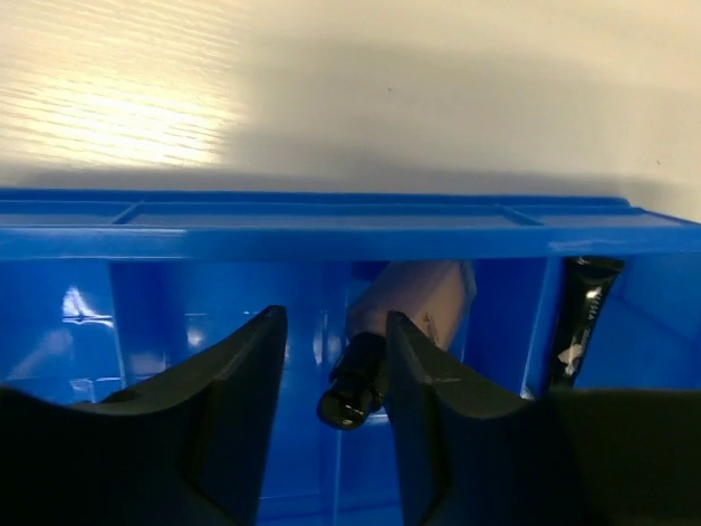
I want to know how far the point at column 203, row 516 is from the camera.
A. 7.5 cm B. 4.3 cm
A
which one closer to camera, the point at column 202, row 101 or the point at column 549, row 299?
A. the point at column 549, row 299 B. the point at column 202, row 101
B
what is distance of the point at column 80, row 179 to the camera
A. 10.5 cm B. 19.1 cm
B
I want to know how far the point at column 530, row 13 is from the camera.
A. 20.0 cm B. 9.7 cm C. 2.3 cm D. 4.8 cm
A
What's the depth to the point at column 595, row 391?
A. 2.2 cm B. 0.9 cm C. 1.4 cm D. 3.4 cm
D
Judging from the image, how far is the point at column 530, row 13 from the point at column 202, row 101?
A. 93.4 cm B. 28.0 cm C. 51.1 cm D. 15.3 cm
D
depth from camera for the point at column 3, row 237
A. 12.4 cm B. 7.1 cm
A
